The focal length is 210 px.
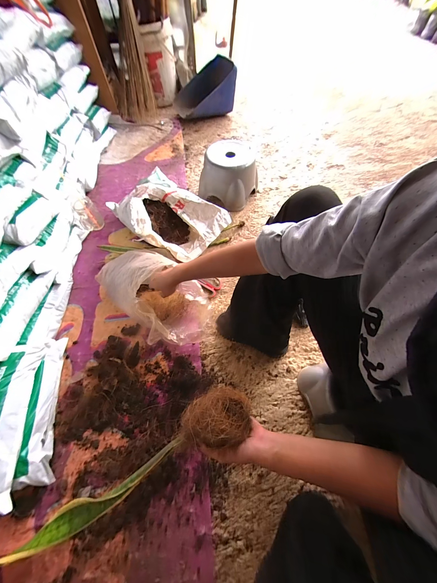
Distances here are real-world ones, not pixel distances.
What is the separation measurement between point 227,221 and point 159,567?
3.190ft

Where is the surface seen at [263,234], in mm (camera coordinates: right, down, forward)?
(74, -94, 349)

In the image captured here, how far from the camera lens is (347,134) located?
1215 mm

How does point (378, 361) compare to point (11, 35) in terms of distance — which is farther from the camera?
point (11, 35)

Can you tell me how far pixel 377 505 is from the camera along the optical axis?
10.68 inches

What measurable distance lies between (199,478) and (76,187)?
1.169 m

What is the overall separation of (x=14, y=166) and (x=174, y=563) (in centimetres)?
111.9

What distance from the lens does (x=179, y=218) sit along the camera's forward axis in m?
0.858

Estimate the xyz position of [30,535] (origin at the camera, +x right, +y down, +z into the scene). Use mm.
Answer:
(-411, 533, 466)

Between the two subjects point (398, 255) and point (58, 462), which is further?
point (58, 462)

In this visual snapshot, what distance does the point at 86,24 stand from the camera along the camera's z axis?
1026mm

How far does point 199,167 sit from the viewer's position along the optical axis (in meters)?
1.113

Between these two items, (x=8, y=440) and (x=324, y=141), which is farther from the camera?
(x=324, y=141)

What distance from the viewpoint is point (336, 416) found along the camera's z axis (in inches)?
17.10

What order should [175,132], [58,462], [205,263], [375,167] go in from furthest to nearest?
1. [175,132]
2. [375,167]
3. [58,462]
4. [205,263]

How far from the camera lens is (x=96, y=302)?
765mm

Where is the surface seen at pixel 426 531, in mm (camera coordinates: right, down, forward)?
(226, 261, 231)

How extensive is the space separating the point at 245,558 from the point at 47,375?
656 millimetres

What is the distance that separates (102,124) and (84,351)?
1.221m

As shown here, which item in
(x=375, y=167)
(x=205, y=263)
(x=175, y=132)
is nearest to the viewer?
(x=205, y=263)

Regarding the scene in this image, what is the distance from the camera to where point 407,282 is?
220 mm

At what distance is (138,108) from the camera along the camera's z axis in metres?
1.366

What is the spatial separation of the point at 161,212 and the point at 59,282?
0.443 metres
